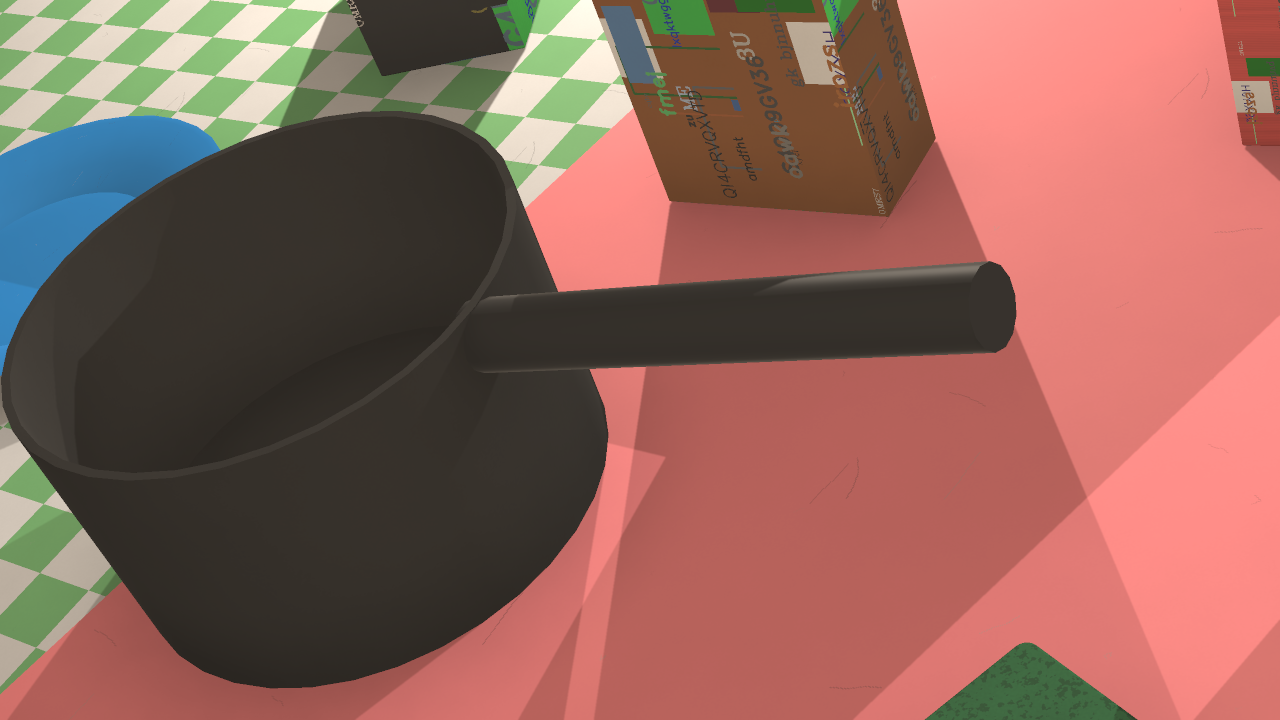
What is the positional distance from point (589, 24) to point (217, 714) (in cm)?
36.5

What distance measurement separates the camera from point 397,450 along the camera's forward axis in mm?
621

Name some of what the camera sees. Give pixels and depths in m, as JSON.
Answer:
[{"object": "pot", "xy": [323, 317], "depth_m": 0.781}]

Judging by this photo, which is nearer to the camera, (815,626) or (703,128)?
(815,626)

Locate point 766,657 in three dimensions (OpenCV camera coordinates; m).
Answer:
(0.036, 0.084, 0.621)

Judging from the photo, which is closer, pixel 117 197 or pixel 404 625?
pixel 404 625

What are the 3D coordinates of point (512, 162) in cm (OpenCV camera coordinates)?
(-5.0, -7.7, 85.7)

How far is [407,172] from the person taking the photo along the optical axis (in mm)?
735

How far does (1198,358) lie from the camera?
656mm

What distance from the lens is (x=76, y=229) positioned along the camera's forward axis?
36.07 inches

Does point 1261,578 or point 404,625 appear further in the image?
point 404,625

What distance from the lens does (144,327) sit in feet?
2.44

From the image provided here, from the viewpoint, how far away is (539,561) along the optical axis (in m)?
0.67

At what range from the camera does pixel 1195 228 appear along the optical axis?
0.70 meters

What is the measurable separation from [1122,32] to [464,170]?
9.88 inches

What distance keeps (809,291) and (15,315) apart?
17.45 inches

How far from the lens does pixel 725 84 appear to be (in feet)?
2.44

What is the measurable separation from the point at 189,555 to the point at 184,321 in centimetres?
14.2
